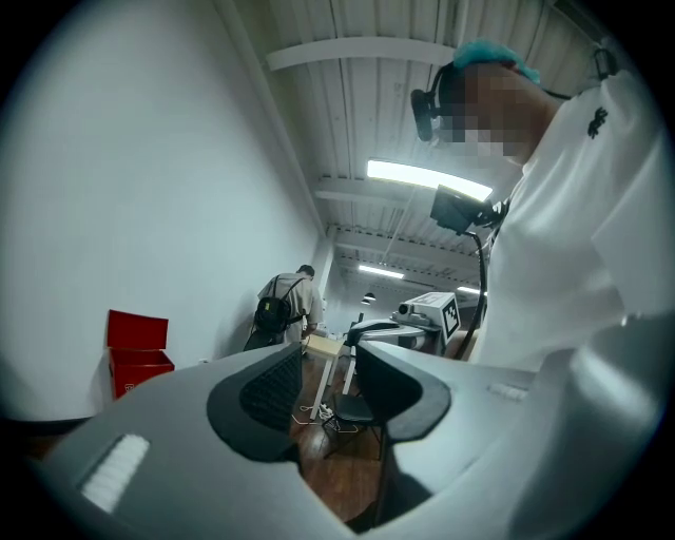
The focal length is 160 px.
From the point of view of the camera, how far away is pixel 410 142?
115.1 centimetres

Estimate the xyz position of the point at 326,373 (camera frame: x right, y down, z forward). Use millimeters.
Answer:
(-84, 759, 1030)

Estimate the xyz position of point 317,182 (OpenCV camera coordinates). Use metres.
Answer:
(-0.259, -1.115, 1.895)

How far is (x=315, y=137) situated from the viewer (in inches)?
53.10

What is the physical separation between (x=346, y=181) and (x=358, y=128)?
688 mm

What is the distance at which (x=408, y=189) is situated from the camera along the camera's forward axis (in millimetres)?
1643

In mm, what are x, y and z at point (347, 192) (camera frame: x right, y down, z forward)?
(112, -913, 1777)

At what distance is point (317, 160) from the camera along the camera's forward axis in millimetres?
1653

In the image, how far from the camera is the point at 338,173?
1.78m

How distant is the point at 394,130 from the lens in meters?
1.08

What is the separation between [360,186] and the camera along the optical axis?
176.2 centimetres

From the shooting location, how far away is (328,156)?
156.1 cm

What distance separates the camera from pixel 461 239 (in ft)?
7.36
